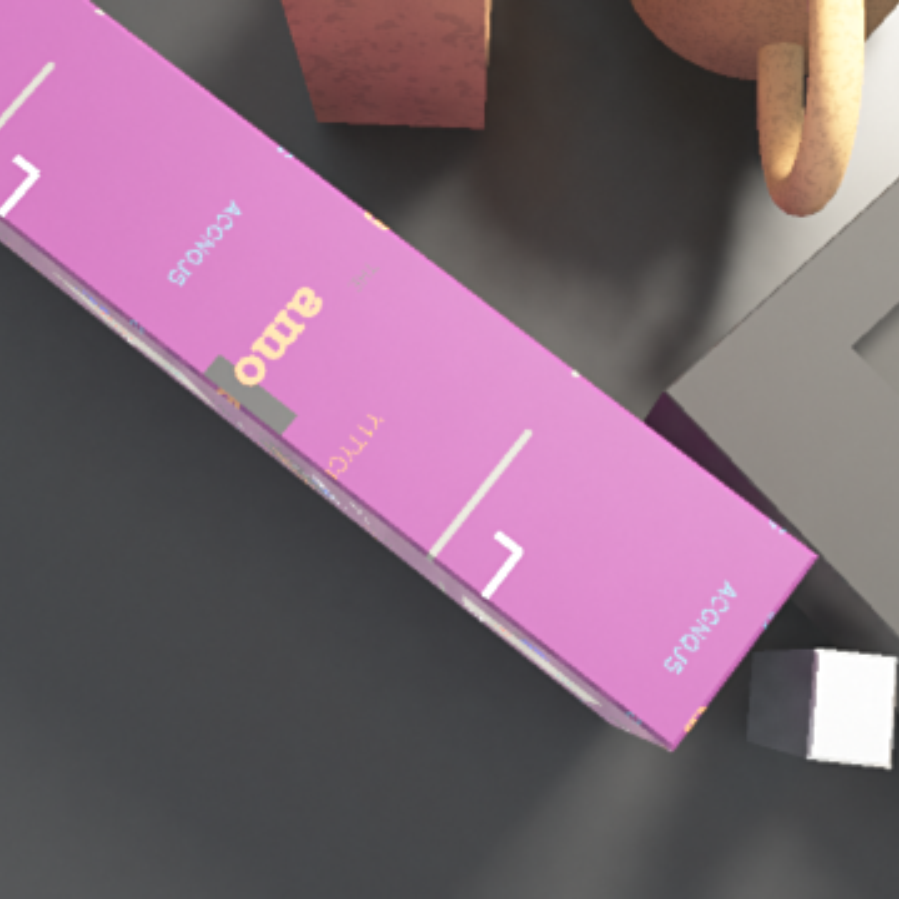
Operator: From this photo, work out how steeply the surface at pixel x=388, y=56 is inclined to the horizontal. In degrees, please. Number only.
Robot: 90
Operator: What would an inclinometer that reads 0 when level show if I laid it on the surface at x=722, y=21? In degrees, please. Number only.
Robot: 84
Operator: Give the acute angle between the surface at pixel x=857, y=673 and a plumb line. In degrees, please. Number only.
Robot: 90
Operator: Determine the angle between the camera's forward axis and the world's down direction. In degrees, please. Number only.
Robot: 9
